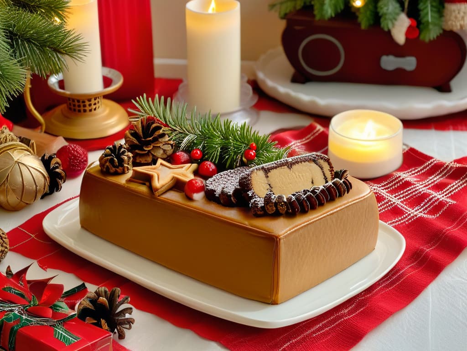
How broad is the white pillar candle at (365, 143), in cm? 8.2
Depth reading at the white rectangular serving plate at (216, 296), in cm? 79.7
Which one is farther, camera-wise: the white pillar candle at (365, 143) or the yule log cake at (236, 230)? white pillar candle
